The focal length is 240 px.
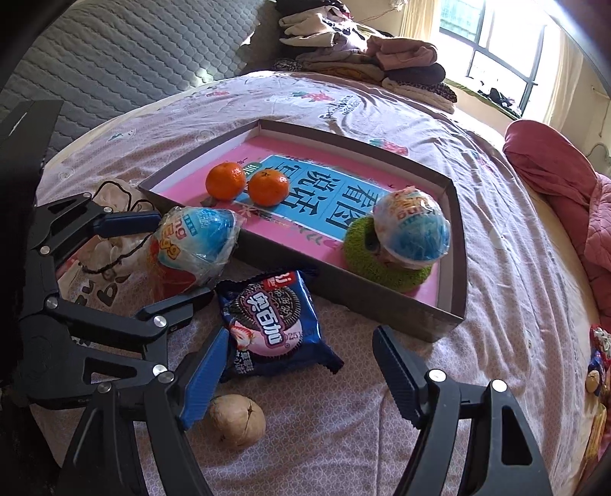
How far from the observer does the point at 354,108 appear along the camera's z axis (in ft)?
1.514

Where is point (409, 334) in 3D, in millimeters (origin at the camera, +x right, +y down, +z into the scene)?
(77, 49, 154)

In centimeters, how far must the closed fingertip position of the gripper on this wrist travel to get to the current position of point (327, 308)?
3.4

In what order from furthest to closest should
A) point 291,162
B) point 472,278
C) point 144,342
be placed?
1. point 291,162
2. point 472,278
3. point 144,342

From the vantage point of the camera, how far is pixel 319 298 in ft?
0.533

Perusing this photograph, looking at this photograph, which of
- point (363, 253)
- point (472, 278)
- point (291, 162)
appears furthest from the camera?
point (291, 162)

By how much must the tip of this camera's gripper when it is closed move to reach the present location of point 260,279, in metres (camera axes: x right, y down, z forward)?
(-0.027, -0.029, 0.011)

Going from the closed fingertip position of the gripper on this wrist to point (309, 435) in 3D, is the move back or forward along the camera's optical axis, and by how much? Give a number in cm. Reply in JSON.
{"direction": "back", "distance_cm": 2.0}

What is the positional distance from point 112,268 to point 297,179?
0.681 feet

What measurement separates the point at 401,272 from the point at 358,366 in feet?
0.231

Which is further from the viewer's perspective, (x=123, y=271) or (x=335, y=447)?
(x=123, y=271)

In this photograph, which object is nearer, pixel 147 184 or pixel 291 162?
pixel 147 184

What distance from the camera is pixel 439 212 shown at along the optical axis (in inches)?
5.31

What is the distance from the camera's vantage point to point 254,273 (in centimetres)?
17.3

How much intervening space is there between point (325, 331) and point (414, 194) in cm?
11.2

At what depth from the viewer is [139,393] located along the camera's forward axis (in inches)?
2.46

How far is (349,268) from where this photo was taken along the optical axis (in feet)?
0.576

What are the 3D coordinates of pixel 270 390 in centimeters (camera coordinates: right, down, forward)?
(-1.9, 7.2, 12.3)

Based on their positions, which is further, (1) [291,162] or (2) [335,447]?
(1) [291,162]

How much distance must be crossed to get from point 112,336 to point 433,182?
360mm

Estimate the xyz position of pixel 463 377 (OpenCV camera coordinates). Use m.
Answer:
(0.119, 0.082, 0.130)

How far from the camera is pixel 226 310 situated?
0.420 ft

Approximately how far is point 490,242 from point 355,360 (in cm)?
24.4

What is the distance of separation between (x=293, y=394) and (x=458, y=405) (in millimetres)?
93

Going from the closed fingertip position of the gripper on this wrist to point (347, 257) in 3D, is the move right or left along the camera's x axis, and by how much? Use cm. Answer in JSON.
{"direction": "right", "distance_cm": 3.2}

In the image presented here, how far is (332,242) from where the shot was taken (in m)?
0.197

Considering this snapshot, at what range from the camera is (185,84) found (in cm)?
61.1
